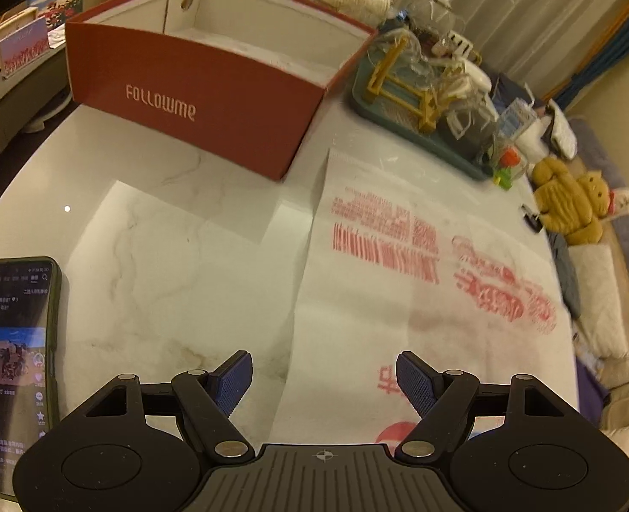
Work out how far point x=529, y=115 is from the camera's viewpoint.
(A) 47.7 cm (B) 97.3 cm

(A)

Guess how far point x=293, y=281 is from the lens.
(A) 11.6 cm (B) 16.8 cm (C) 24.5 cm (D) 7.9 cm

(C)

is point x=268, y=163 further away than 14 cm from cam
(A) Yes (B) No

(A)

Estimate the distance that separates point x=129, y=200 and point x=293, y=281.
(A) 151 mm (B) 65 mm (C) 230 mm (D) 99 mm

(A)

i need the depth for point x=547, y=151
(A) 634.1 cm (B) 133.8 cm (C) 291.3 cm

(B)

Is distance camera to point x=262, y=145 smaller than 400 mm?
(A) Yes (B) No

(A)

